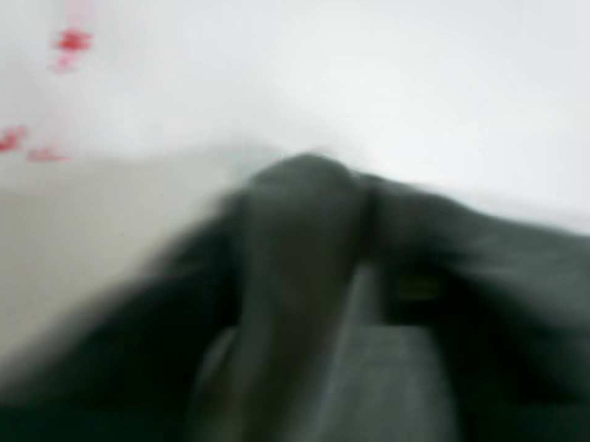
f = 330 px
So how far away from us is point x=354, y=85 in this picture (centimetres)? Close to 13.1 cm.
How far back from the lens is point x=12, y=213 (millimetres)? Close to 142 mm.
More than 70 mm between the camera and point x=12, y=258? yes
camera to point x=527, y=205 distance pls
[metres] I'd say 0.126 m.
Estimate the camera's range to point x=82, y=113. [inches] Estimated at 5.5 in.
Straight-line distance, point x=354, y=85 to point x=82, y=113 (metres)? I get 0.108 m.
